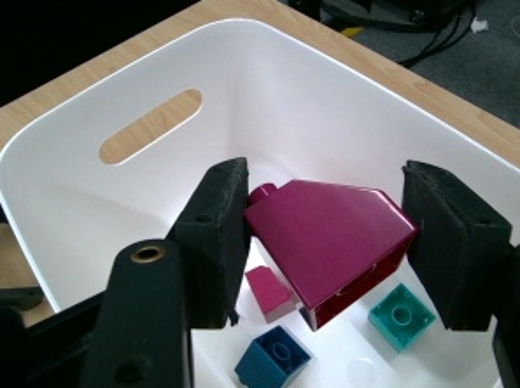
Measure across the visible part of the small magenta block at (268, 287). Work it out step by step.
Actual size ≈ 3.8 cm
Opposite edges: (258, 266), (282, 314)
Size in pixels = sqrt((282 - 258)^2 + (314 - 266)^2) = 54 px
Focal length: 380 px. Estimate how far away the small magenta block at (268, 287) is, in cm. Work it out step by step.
Distance from the camera = focal length * actual size / size in pixels = 380 * 3.8 / 54 = 26.7 cm
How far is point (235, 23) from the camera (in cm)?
25.6
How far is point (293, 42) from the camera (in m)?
0.238
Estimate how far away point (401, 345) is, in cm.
24.7
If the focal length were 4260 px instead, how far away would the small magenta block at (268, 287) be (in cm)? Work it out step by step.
Distance from the camera = focal length * actual size / size in pixels = 4260 * 3.8 / 54 = 299.8 cm
